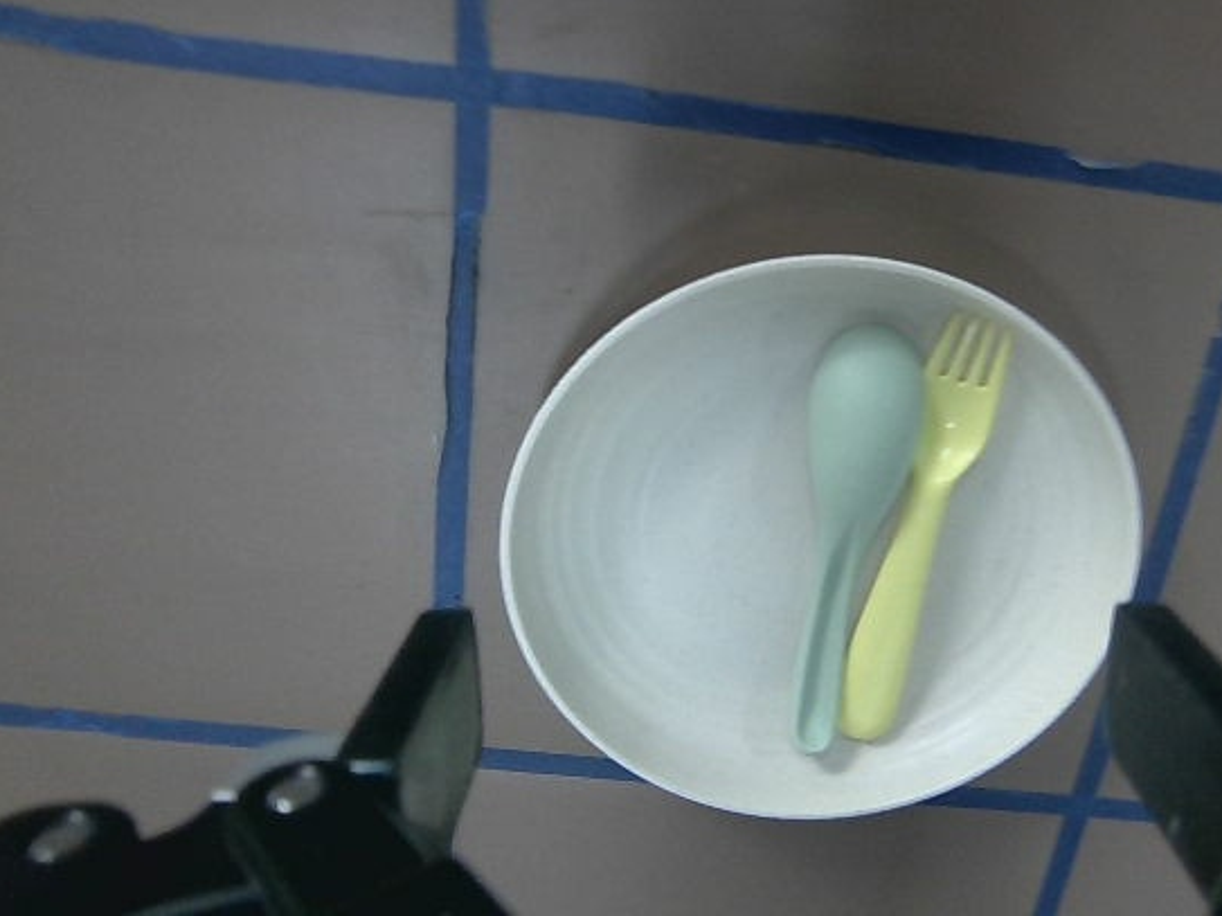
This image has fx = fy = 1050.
the round off-white plate width estimate (cm): 19.9
viewer distance to the round off-white plate (cm): 35.0
